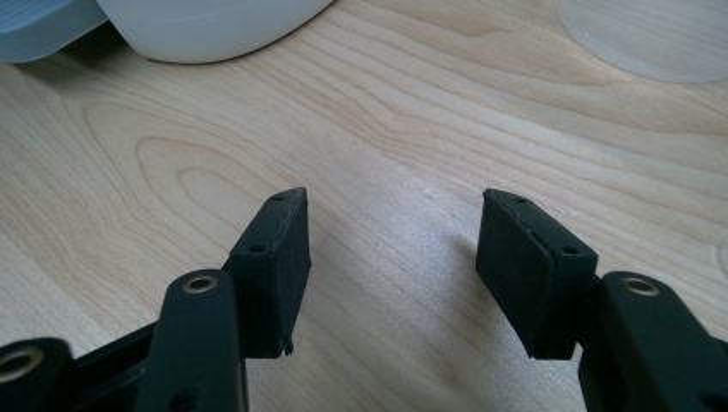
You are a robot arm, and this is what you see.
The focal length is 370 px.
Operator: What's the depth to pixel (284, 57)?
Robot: Roughly 150 millimetres.
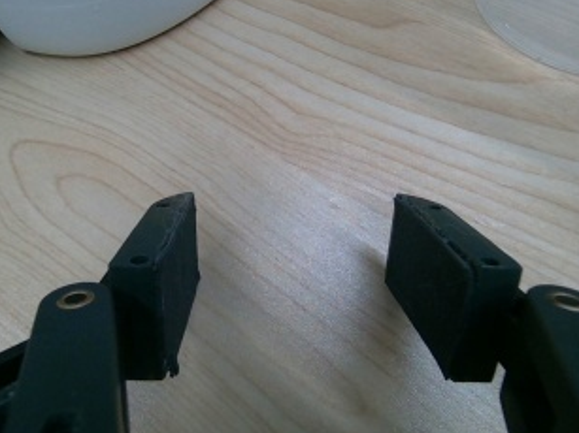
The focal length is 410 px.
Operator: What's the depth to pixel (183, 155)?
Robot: Roughly 125 millimetres.
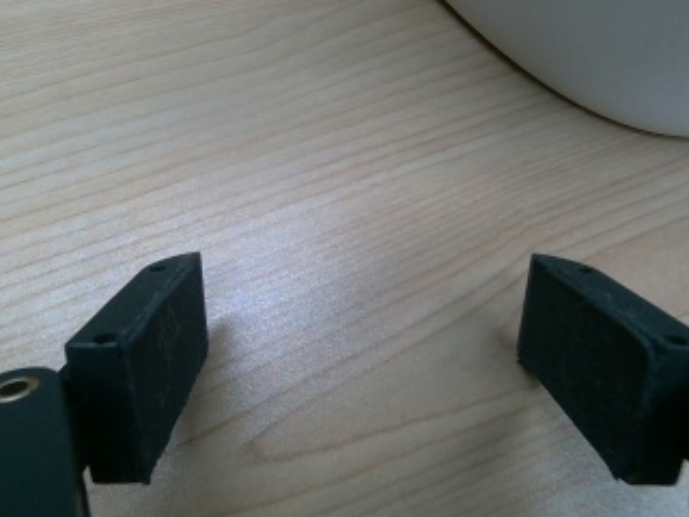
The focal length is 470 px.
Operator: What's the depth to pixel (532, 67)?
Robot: Roughly 148 millimetres.
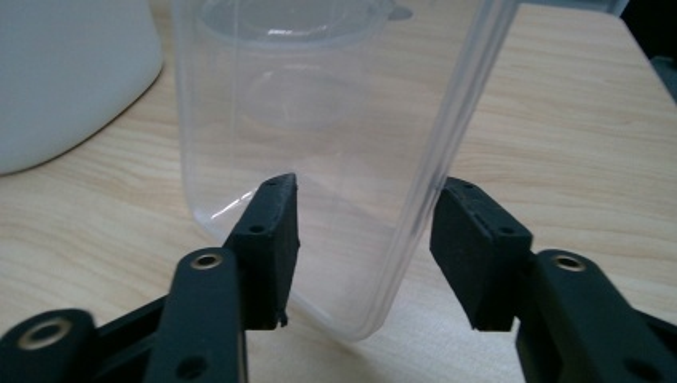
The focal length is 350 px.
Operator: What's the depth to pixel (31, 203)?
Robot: Roughly 193 millimetres.
